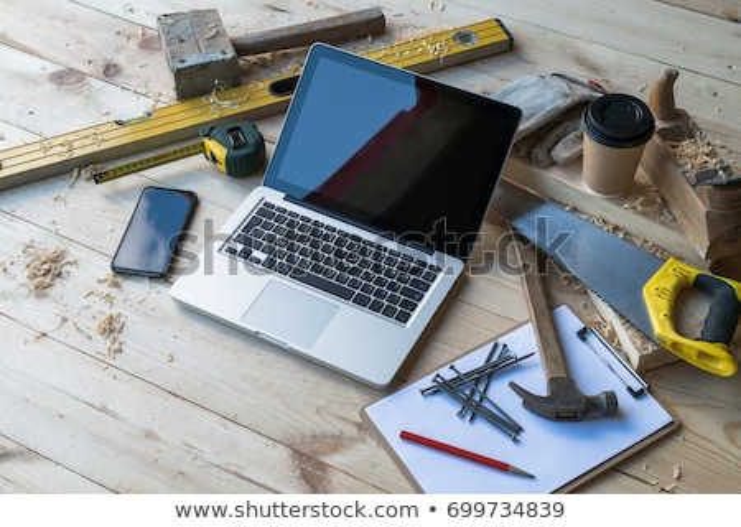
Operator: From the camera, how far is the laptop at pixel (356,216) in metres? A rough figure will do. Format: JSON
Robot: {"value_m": 1.7}
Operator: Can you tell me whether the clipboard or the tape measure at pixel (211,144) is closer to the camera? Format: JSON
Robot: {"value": "clipboard"}
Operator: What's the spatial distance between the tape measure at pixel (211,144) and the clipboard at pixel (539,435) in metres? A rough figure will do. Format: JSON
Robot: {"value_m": 0.6}
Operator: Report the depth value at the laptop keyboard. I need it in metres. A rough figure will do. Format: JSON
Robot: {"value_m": 1.6}
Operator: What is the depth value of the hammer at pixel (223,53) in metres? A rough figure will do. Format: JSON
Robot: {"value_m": 1.9}
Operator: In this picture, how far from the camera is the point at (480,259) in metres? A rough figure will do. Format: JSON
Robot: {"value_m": 1.7}
